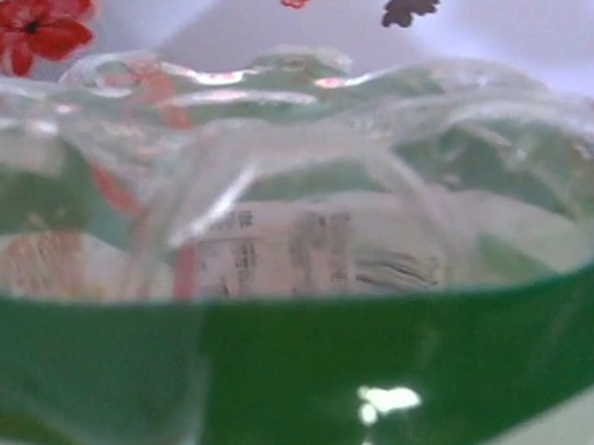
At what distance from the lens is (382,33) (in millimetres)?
514

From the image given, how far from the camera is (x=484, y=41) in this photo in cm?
53.7

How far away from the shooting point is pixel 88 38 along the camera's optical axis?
1.552 ft

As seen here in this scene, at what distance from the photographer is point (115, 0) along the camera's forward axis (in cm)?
45.0

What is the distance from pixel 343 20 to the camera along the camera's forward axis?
49.7 centimetres

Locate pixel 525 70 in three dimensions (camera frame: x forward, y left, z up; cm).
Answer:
(57.2, -19.4, 12.9)

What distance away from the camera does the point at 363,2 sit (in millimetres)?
485

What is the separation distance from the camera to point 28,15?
448 millimetres

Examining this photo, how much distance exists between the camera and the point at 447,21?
513 millimetres

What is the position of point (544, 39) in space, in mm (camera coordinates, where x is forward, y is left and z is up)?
(543, -199, 147)

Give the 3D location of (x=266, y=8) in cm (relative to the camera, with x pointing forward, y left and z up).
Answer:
(47.7, 2.3, 15.5)

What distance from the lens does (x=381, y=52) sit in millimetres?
531
